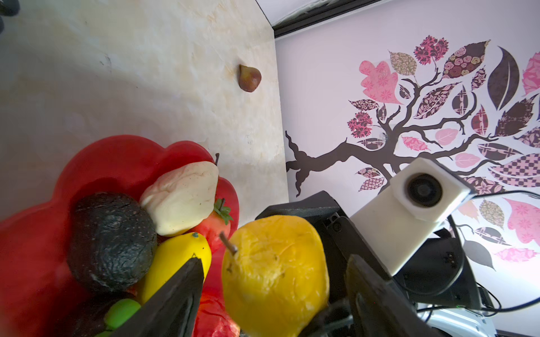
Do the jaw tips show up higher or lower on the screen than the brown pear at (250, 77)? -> Lower
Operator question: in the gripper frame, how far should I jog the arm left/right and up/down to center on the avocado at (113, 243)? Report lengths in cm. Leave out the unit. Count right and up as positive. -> [-12.1, -2.9]
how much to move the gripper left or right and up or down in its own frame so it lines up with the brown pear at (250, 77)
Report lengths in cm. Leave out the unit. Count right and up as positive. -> [-4.8, 5.5]
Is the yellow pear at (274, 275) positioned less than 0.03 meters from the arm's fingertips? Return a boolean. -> True
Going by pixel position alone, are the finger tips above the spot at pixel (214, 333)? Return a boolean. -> True
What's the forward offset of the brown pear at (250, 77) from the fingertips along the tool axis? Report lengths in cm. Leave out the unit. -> 38.8
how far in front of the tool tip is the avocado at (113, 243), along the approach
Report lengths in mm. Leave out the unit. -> 39
